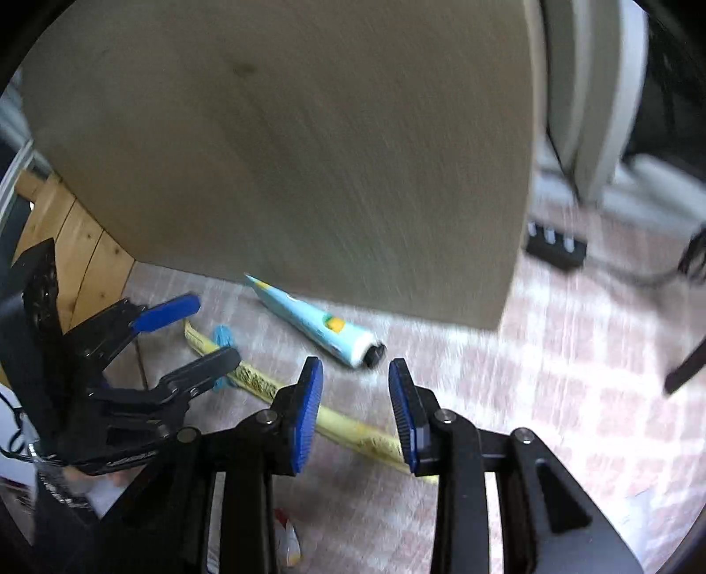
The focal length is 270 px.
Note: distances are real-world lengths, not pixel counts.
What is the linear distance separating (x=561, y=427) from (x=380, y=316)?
0.15 meters

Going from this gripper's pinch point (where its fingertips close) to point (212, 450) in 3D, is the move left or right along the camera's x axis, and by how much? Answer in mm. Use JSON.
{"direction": "left", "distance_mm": 42}

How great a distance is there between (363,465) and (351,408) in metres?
0.04

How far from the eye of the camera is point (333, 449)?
168 millimetres

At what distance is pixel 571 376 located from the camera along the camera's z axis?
0.404 ft

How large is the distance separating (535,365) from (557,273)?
0.07m

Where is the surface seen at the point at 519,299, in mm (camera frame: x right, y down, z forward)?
(111, 3, 155)

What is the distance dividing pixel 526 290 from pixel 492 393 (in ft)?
0.23

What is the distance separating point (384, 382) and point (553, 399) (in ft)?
0.38

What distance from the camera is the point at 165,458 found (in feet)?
0.17

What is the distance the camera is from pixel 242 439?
0.06m

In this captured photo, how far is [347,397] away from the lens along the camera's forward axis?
0.18m

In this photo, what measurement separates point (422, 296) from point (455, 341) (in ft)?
0.13

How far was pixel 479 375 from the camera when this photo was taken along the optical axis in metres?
0.15

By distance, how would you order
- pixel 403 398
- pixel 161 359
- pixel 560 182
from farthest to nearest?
pixel 161 359
pixel 560 182
pixel 403 398

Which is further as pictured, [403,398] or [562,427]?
[562,427]

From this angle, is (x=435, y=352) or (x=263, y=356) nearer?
(x=435, y=352)

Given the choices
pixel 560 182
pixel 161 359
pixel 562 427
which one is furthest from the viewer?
pixel 161 359

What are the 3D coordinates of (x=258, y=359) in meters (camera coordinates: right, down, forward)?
(-0.081, 0.054, 0.218)

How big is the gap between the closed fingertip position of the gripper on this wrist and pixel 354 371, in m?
0.06

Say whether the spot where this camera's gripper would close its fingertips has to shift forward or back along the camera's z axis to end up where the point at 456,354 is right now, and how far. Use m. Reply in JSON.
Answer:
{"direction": "forward", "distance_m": 0.032}

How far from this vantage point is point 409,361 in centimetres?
17.2

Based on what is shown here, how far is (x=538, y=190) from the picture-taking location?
0.522 feet

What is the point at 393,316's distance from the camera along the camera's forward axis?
0.19 meters

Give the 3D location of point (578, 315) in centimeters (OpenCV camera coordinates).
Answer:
(15.0, 1.3, 13.3)

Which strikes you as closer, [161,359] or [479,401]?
[479,401]

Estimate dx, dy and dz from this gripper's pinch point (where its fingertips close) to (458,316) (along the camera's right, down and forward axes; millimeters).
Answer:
(64, -24, 28)
